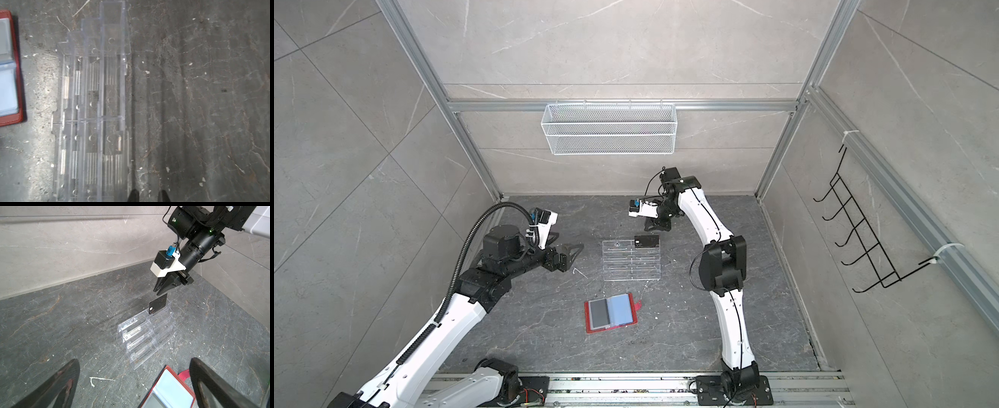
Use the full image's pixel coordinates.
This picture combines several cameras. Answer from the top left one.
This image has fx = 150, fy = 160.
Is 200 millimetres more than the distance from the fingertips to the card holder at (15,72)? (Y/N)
N
